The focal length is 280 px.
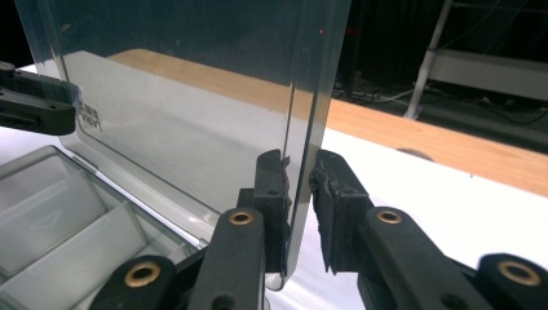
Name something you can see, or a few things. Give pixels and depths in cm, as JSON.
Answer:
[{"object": "lid", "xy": [193, 97], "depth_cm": 13.8}]

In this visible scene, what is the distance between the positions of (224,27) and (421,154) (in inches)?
9.94

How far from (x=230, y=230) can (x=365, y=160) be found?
206mm

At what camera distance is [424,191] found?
0.716 ft

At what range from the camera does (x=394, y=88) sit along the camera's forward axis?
1.84 m

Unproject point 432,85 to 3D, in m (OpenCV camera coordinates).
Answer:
(0.999, -0.435, 1.755)

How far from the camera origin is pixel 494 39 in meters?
1.39

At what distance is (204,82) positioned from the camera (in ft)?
0.42

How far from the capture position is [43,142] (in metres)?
0.28

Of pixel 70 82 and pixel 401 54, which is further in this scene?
pixel 401 54

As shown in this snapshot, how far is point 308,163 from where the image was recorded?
0.310 feet

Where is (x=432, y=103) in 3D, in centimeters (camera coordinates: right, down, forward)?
(97.4, -31.3, 171.3)

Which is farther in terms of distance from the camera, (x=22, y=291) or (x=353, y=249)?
(x=22, y=291)

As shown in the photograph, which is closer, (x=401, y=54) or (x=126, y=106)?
(x=126, y=106)

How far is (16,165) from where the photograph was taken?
18.7 centimetres

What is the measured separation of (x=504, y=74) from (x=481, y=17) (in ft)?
0.99

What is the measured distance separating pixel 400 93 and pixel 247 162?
1.89 metres

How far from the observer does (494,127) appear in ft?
4.92
